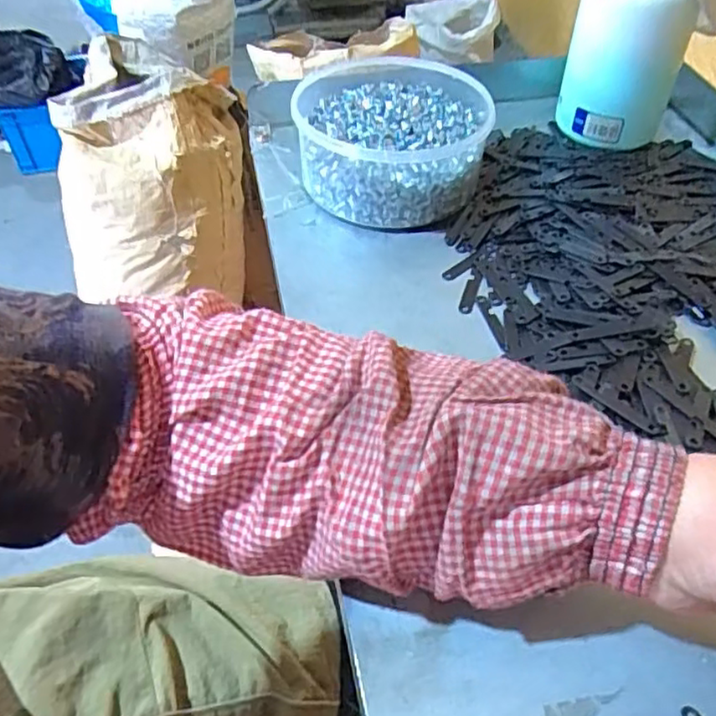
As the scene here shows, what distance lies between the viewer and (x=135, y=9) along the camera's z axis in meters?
1.329

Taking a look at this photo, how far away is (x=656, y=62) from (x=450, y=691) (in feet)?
1.621

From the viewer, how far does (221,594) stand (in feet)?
1.704

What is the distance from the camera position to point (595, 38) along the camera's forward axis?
51.7 cm

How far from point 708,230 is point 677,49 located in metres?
0.160

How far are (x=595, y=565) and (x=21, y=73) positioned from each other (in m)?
2.045

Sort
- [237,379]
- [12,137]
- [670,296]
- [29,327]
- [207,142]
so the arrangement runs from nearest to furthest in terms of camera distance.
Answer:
[29,327] → [237,379] → [670,296] → [207,142] → [12,137]

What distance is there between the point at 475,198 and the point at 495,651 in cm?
33.7

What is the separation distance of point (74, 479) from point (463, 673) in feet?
0.582

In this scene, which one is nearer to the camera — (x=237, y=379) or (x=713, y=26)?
(x=237, y=379)

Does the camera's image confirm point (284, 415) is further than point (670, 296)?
No

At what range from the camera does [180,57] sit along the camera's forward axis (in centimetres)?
141.0

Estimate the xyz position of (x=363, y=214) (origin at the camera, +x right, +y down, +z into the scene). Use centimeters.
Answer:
(0.4, -10.5, 48.0)

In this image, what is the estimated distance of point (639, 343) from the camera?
0.386m

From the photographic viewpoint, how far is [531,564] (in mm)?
248

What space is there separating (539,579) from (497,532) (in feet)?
0.088

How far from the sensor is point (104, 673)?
1.484ft

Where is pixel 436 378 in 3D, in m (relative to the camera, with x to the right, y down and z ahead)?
(0.034, 0.009, 0.283)

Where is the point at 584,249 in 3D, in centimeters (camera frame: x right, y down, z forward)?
(15.9, -7.6, 45.6)

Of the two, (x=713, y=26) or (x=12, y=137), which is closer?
(x=713, y=26)

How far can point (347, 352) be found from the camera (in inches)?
11.44

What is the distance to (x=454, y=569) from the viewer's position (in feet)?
0.830

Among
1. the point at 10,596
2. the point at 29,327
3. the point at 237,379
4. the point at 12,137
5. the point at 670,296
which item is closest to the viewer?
the point at 29,327
